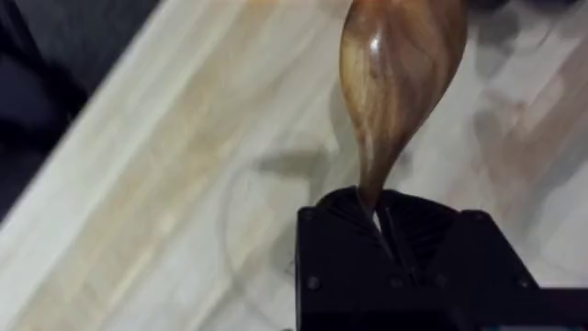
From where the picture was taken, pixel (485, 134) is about 34.9 cm away.
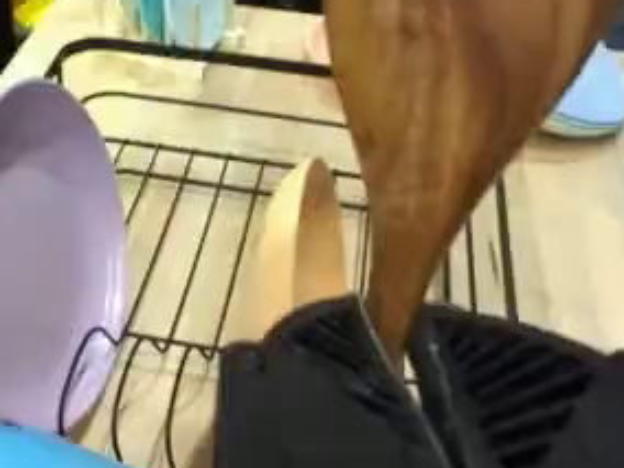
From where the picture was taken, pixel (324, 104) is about 71.2 cm away.
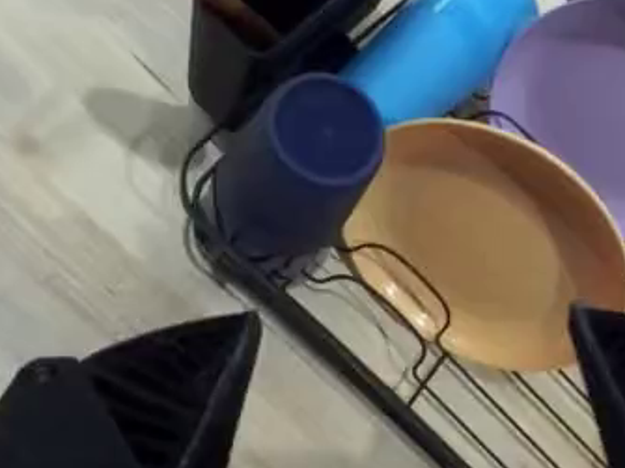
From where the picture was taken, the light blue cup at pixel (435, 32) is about 41.2 cm away.
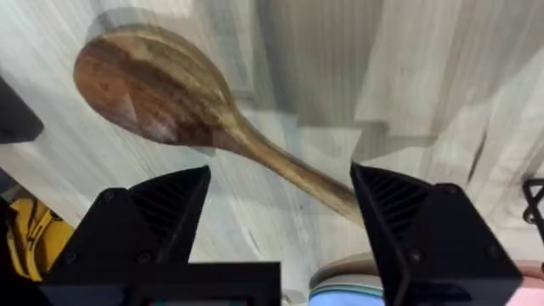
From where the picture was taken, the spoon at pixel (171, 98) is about 16.8 cm away.
